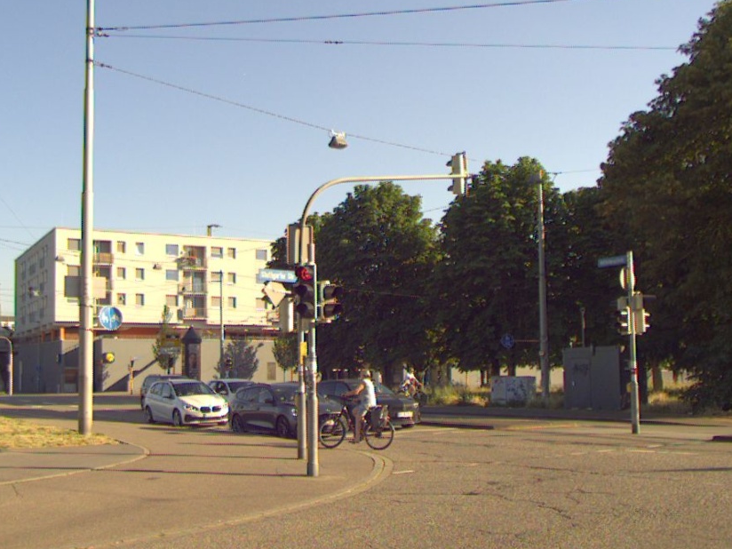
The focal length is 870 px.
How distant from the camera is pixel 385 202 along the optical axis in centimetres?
5638

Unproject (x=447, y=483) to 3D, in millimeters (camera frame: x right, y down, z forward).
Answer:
(1079, 2708, 11824)

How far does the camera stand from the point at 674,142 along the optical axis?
36.7m

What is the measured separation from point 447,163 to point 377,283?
35.6 m

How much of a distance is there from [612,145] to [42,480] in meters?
27.6

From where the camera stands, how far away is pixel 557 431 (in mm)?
20050

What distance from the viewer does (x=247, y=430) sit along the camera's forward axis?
69.1ft

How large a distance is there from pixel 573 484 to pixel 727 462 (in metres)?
3.18

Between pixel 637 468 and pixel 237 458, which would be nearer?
pixel 637 468

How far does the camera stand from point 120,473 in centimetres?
1227

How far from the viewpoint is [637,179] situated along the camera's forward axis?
3326 cm

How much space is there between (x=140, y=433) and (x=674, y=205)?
73.1ft

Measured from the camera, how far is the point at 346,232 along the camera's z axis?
182 feet

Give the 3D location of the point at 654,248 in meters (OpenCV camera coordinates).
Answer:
(10.86, -0.90, 34.76)

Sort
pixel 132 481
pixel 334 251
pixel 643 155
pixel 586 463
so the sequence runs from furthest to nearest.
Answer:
pixel 334 251, pixel 643 155, pixel 586 463, pixel 132 481

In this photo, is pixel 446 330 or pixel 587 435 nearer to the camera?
pixel 587 435

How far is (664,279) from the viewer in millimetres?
41473

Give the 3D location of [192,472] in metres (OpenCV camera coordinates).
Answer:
(-2.58, 2.82, 12.67)

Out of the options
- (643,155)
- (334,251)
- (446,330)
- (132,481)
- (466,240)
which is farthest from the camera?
(446,330)

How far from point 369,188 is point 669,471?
46.0 meters

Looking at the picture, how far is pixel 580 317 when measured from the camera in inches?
1989

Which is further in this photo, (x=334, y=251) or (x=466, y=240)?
(x=334, y=251)

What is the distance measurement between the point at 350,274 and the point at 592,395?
20369mm
